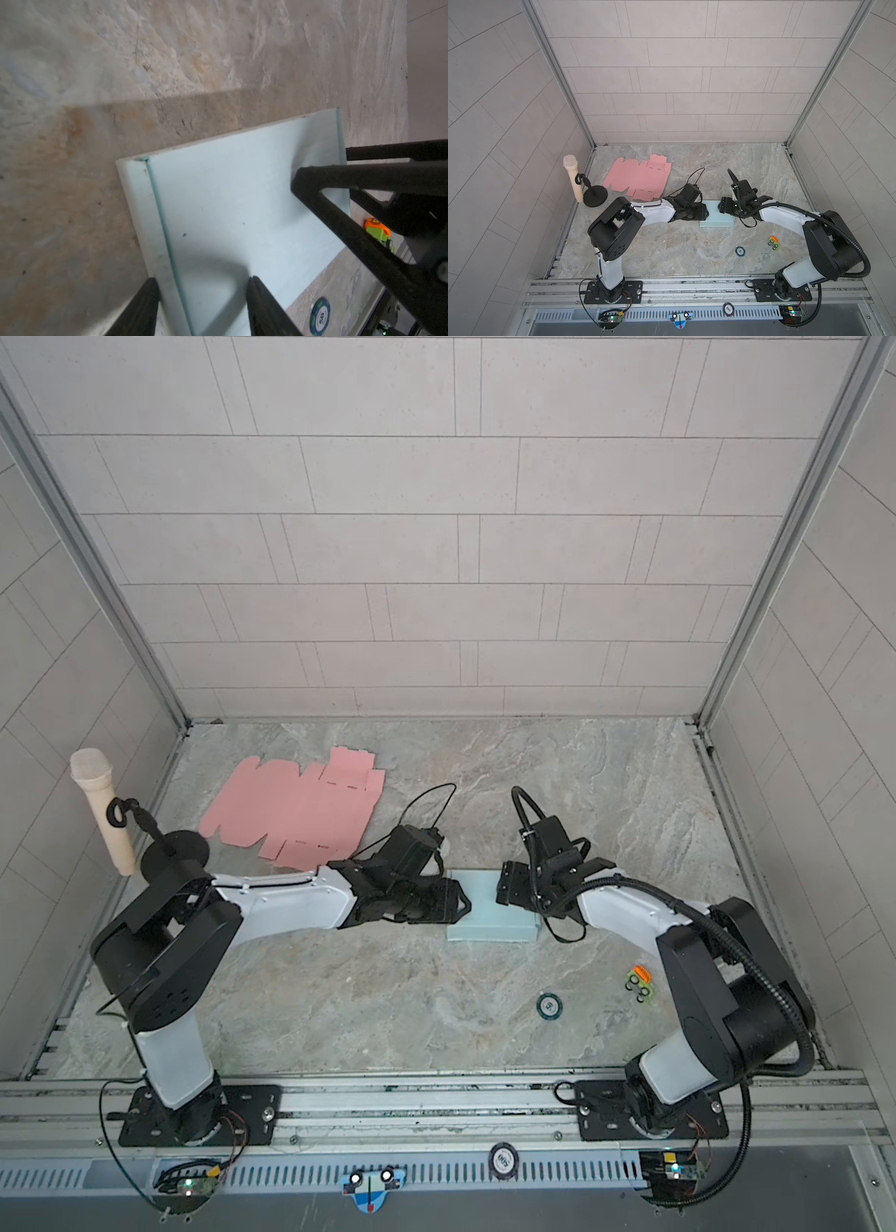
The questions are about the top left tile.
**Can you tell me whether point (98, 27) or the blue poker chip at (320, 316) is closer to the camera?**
Point (98, 27).

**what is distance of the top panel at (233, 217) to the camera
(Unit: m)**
Roughly 0.088m.

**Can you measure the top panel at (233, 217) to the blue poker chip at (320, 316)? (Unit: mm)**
Roughly 219mm.

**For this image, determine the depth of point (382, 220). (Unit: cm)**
Roughly 16.1cm.

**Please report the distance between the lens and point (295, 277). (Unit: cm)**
Roughly 11.9cm.

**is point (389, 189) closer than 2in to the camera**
No.

